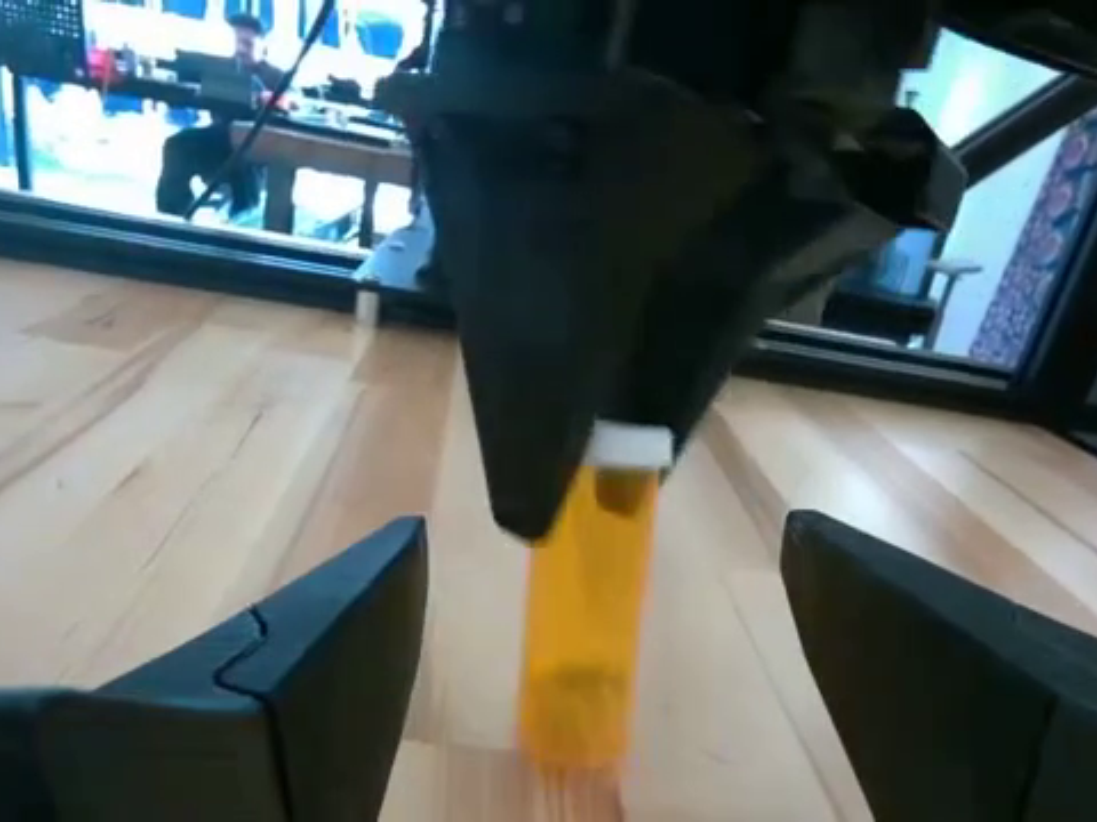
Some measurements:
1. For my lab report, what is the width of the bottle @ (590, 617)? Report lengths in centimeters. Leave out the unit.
2
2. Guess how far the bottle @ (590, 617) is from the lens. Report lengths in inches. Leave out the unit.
5
